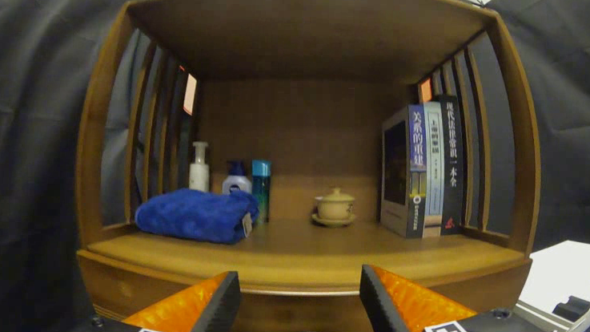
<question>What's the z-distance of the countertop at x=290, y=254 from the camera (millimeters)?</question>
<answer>approx. 329 millimeters</answer>
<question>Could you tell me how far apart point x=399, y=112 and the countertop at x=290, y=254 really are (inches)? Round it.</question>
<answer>approx. 14 inches</answer>
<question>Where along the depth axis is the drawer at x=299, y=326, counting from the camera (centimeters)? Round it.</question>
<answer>approx. 21 centimeters</answer>
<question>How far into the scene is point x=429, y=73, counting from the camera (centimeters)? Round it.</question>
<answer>approx. 52 centimeters</answer>
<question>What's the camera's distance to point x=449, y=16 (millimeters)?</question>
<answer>approx. 298 millimeters</answer>
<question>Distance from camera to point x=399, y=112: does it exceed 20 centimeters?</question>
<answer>yes</answer>
